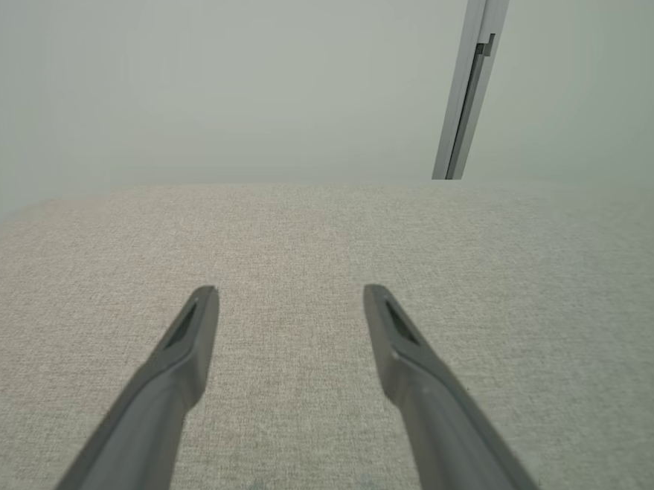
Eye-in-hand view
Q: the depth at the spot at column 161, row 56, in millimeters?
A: 596
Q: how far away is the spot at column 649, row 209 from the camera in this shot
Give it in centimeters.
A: 37.8
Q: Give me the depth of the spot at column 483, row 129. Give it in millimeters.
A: 715
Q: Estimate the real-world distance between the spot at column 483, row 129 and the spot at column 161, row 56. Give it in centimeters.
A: 58.6
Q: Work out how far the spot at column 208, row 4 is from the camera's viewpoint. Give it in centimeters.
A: 56.7
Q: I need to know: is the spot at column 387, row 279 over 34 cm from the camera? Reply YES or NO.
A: NO
